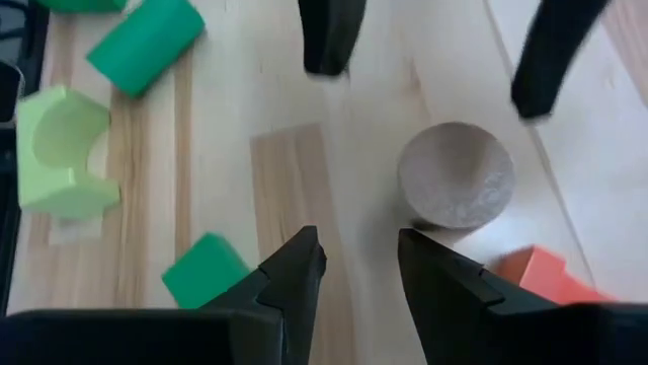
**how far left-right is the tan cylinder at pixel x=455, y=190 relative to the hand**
2.2 centimeters right

